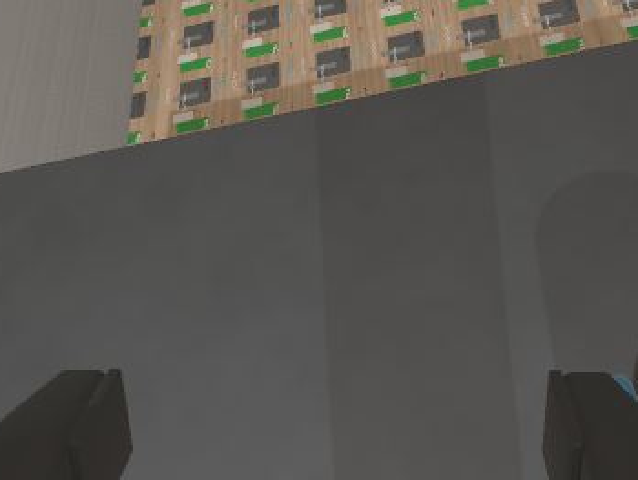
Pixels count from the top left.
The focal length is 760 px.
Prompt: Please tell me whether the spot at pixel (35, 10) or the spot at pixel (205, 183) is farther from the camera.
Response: The spot at pixel (35, 10) is the farther one.

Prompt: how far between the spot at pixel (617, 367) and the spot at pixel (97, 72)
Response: Around 52.0 inches, point to point.

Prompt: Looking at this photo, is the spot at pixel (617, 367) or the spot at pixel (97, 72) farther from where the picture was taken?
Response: The spot at pixel (97, 72) is further.

